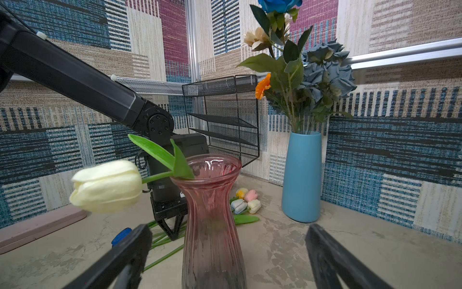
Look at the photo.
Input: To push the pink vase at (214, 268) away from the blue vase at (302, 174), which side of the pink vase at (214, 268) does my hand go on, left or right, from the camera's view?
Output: right
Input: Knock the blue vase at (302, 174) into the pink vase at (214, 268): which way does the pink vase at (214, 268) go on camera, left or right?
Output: left
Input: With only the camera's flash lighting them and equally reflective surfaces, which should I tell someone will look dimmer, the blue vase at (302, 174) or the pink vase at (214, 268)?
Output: the blue vase
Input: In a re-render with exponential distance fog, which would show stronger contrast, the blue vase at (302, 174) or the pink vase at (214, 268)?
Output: the pink vase
